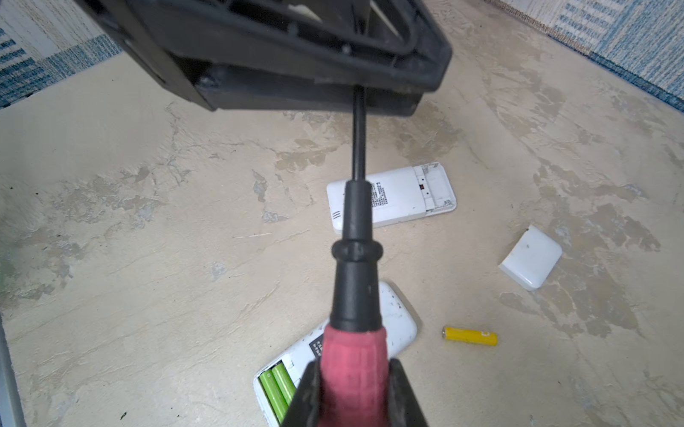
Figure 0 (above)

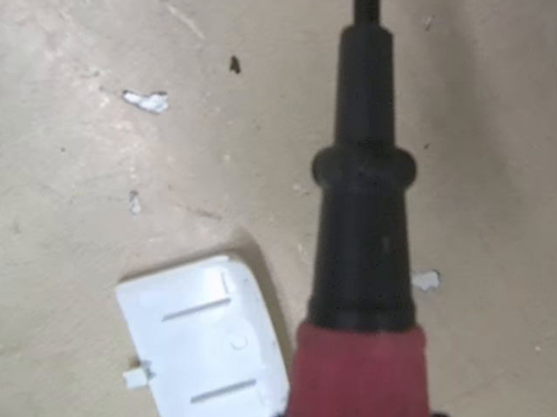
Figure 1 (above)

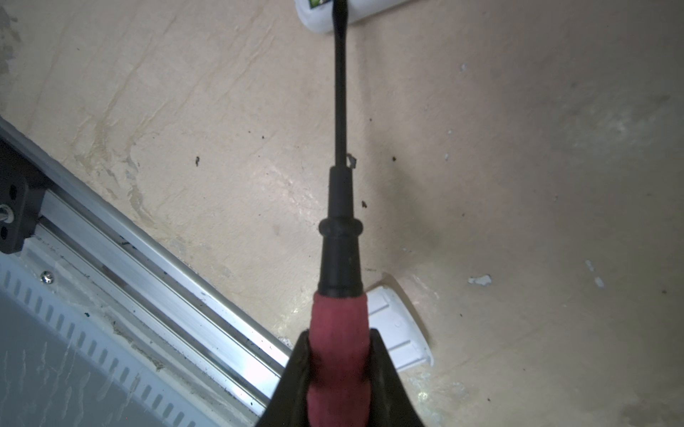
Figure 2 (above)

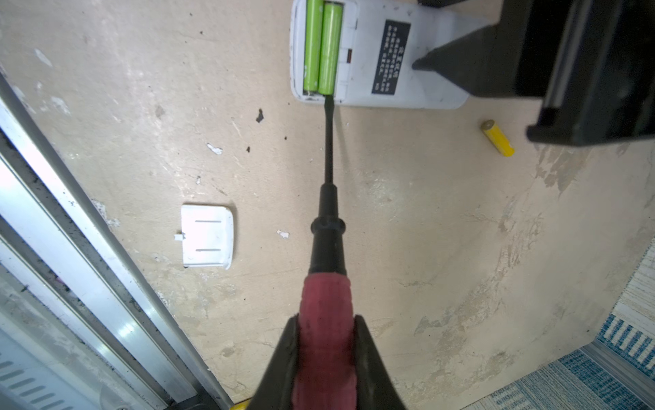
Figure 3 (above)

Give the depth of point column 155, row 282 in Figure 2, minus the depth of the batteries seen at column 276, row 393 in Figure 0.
-0.049 m.
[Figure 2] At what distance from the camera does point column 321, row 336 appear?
0.078 m.
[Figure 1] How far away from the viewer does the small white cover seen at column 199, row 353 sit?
0.159 m.
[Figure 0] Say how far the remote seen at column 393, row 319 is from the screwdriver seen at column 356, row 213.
0.172 m.
